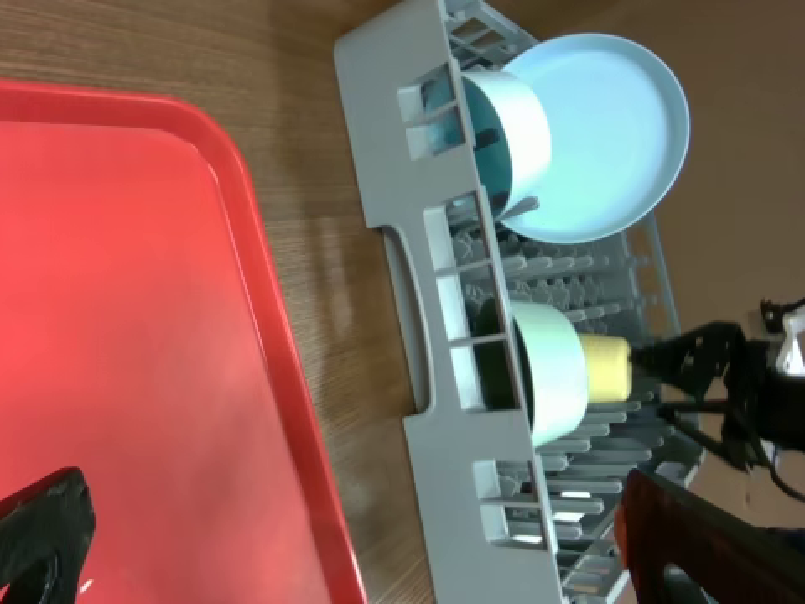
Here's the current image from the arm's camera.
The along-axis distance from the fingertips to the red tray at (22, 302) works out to 14.8 centimetres.
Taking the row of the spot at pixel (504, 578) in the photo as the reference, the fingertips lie above it.
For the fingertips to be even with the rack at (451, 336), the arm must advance 27.3 centimetres.
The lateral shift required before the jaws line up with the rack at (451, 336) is 6.7 centimetres right.
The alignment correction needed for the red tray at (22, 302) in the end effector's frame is 15.2 centimetres left and 3.5 centimetres down.
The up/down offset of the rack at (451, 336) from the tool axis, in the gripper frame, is 12.2 centimetres down.
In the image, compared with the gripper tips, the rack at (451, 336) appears higher.
